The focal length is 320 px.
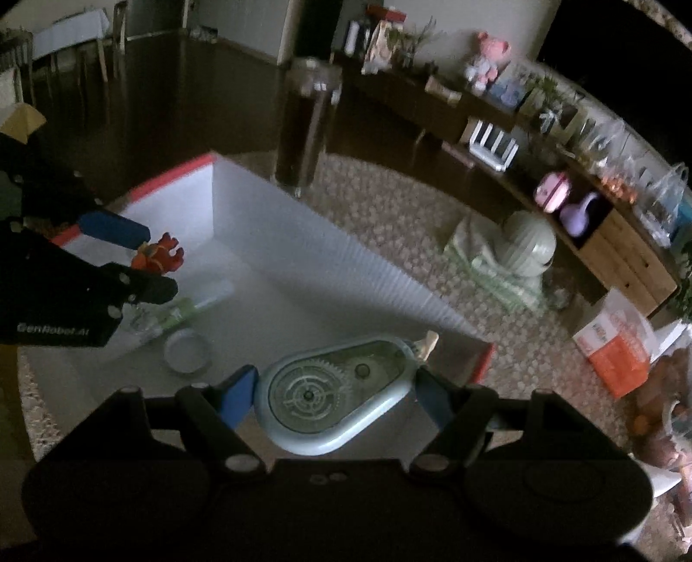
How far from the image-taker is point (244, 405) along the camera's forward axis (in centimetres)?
11.4

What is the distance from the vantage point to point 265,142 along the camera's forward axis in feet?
4.916

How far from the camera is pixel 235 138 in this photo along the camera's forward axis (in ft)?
4.847

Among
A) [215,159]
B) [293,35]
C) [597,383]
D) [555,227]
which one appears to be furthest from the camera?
[293,35]

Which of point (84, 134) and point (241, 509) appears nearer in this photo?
point (241, 509)

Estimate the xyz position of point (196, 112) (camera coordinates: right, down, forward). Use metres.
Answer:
(-0.876, -1.117, 1.607)

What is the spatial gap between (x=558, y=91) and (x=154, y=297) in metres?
1.915

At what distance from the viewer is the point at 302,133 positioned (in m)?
0.341

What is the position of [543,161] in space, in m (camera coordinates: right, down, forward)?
(1.111, -0.727, 1.391)

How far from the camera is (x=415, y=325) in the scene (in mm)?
225

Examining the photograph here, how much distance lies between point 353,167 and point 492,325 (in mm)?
316

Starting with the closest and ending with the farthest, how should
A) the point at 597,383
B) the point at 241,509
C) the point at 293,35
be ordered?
the point at 241,509 < the point at 597,383 < the point at 293,35

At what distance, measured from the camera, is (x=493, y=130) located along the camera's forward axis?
1437 millimetres

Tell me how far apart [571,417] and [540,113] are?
5.753 ft

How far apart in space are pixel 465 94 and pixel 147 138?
174.1 centimetres

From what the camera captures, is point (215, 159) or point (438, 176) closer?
point (215, 159)

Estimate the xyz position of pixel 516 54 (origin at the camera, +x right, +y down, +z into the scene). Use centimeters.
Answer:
(99.1, -134.6, 121.7)

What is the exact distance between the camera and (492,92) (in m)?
1.424

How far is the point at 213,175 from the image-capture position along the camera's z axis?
0.268m

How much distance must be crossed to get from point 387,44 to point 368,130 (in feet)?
2.311

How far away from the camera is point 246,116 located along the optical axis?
5.409 feet

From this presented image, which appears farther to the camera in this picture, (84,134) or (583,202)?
(84,134)

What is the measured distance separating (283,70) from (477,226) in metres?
2.697
